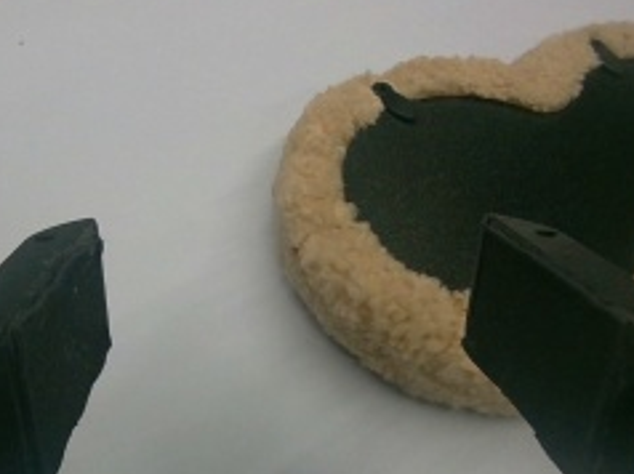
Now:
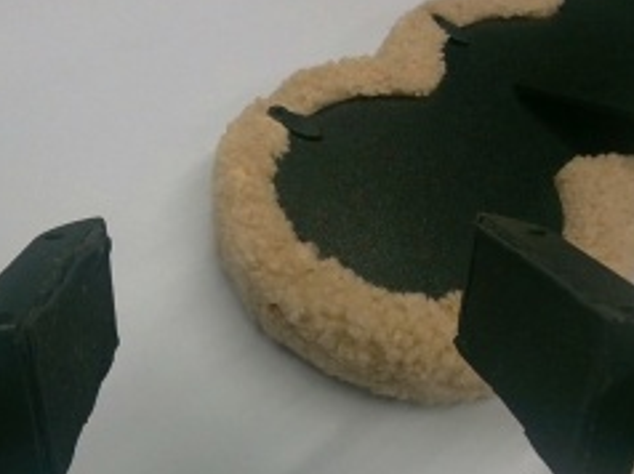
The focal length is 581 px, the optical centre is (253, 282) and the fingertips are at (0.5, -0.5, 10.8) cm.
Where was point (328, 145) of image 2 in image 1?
[418, 129]
